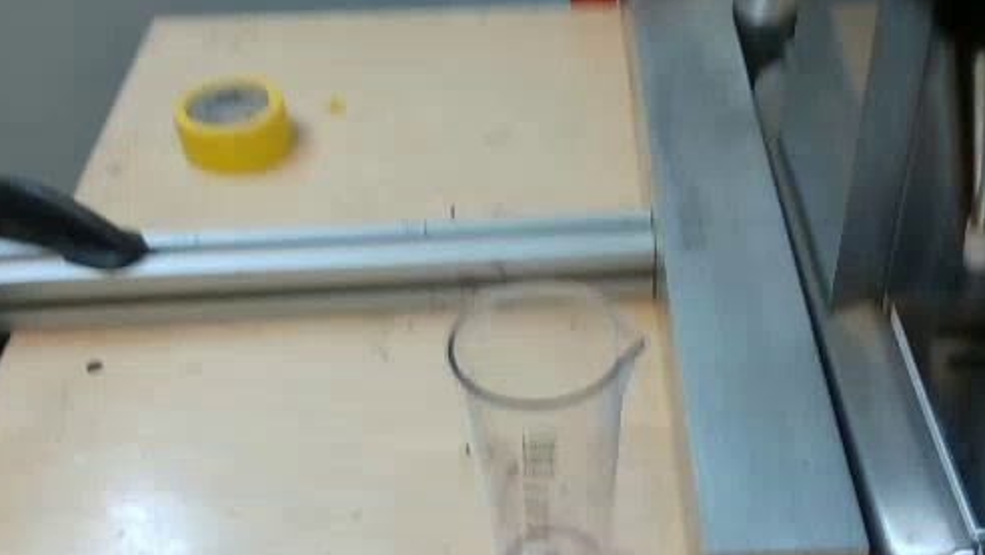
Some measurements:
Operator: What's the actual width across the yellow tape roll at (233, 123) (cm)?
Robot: 5.6 centimetres.
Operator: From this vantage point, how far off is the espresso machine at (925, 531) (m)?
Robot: 0.373 metres.
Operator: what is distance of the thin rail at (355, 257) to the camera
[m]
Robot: 0.531 metres.
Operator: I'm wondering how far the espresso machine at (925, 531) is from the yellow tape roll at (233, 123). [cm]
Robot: 41.0 centimetres.
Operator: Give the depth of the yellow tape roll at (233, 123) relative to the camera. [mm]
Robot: 611 millimetres.
